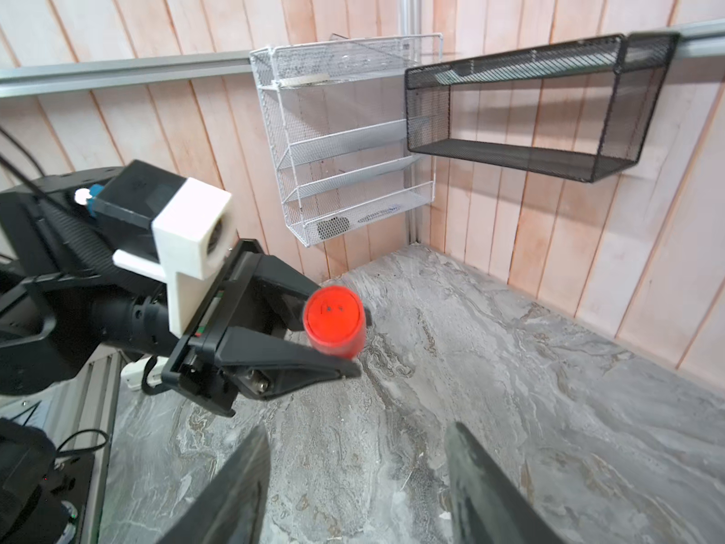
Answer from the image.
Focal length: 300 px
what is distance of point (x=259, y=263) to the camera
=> 0.210 m
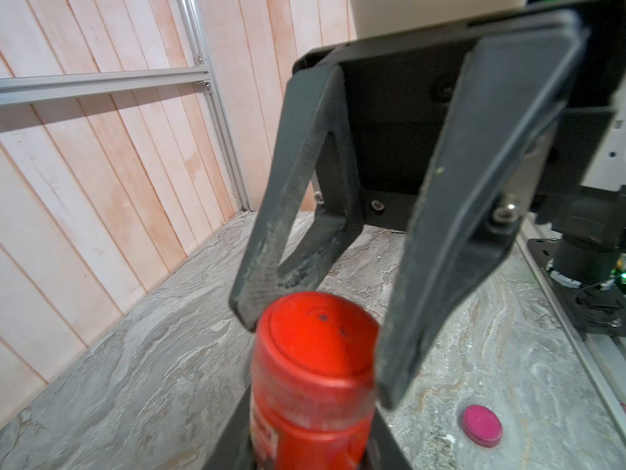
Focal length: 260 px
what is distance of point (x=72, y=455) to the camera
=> 0.299 m
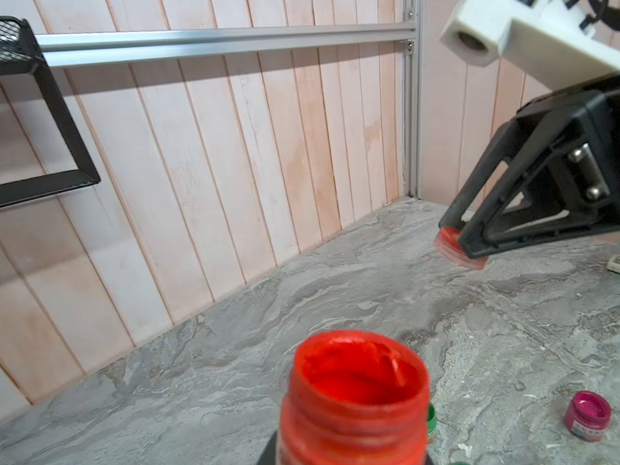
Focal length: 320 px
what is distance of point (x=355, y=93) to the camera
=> 0.706 m
